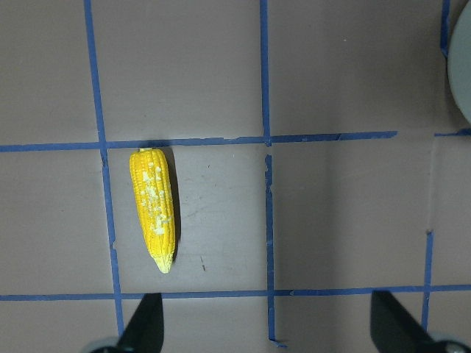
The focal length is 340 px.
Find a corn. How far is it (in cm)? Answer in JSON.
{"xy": [148, 163], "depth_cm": 45.0}
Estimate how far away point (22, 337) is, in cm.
54.8
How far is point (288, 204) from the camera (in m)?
0.501
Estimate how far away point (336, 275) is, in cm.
51.9
